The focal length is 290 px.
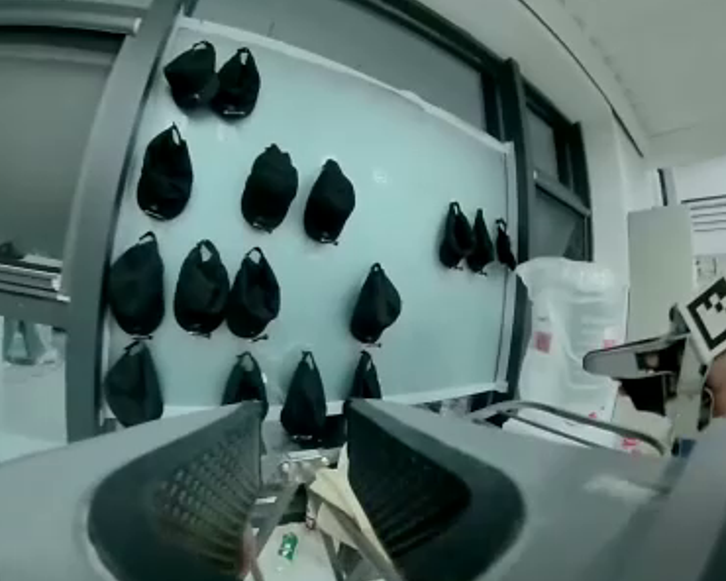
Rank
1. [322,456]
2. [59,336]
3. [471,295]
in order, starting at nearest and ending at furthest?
[322,456]
[59,336]
[471,295]

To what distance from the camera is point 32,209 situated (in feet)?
1.82

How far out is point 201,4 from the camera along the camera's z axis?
71.1cm

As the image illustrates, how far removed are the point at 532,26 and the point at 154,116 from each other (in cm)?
184.3

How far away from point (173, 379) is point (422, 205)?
1063 mm

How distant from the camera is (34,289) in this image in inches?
17.73

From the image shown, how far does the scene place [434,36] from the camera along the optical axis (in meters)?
1.25

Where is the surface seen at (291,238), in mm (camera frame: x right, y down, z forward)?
(-219, -159, 882)

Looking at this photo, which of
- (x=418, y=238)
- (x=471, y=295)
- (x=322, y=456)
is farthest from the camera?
(x=471, y=295)

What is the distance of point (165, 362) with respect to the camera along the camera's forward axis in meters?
0.71

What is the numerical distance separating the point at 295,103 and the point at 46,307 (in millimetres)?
957

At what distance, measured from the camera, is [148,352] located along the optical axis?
2.188 feet

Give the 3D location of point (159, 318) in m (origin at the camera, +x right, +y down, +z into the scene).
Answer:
(-0.538, 0.090, 0.683)

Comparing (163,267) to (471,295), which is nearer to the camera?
(163,267)

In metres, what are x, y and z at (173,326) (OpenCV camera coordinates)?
(-0.515, 0.113, 0.716)

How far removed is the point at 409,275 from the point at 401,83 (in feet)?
2.95

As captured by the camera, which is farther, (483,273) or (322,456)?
(483,273)

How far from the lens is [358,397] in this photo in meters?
0.98

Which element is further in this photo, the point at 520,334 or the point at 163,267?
the point at 520,334

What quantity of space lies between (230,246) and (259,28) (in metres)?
0.89

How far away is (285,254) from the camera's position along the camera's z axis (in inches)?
34.44

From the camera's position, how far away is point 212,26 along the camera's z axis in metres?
0.68

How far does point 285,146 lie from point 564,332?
1.00 m
